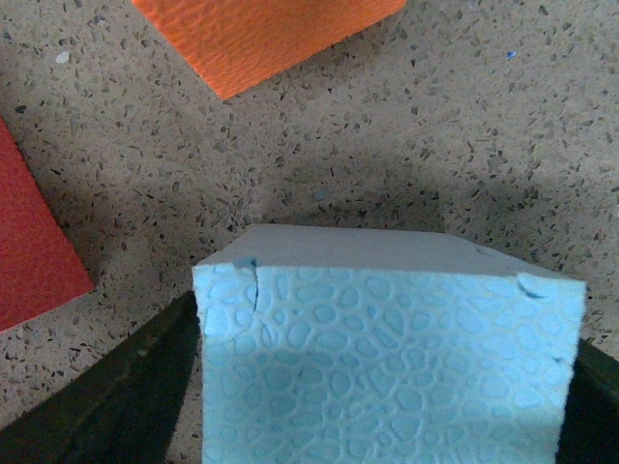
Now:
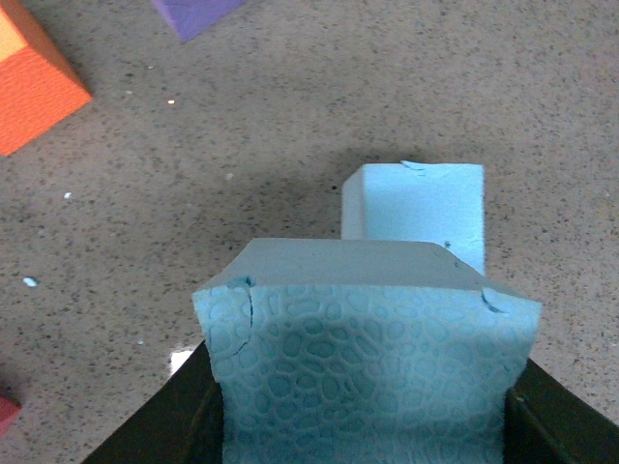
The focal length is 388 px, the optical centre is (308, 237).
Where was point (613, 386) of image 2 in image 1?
out of view
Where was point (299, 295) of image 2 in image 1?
moved
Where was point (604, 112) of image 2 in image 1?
out of view
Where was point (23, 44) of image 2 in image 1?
out of view
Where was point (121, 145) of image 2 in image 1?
[438, 115]
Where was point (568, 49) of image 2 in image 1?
out of view
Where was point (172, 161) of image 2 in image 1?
[523, 163]
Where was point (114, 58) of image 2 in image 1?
out of view
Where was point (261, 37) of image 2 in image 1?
out of view
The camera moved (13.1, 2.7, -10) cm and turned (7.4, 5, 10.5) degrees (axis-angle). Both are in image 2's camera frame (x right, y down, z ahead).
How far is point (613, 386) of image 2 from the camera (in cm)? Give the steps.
Same point in image 1: out of view, so can't triangulate
Depth by eye: about 24.3 cm
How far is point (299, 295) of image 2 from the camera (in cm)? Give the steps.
Same point in image 1: it moved, so can't triangulate
Depth by eye: about 6.8 cm
